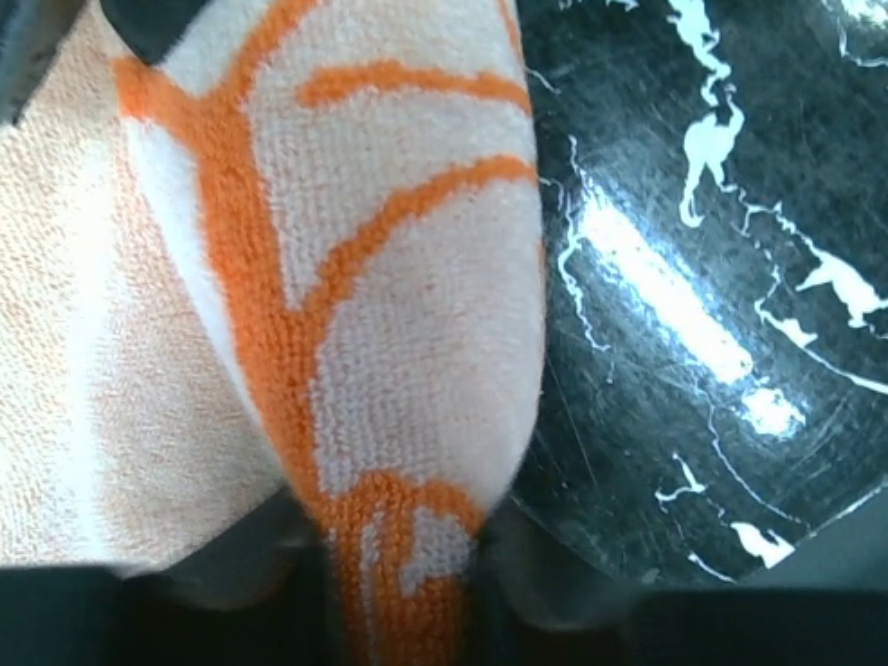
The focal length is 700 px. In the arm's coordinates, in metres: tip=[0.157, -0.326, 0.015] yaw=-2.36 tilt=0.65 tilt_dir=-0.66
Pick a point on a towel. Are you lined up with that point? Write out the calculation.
Towel: at (238, 270)
Where the gripper would land if it went straight down: (402, 466)
Gap right in the image ≈ -0.018 m
Gap up in the image ≈ 0.044 m
Image right, in the arm's axes = (cos(yaw), sin(yaw)) = (cos(-2.36), sin(-2.36)) = (-0.710, -0.704)
Image up, in the arm's axes = (-sin(yaw), cos(yaw)) = (0.704, -0.710)
Move = gap right × image right + gap up × image up = -0.018 × (-0.710, -0.704) + 0.044 × (0.704, -0.710) = (0.044, -0.019) m
Target = tip + move = (0.157, -0.326) + (0.044, -0.019) = (0.201, -0.345) m
Distance to move = √(0.044² + (-0.019)²) = 0.048 m
Lined up (within 0.02 m)? 0.048 ≥ 0.02, so no
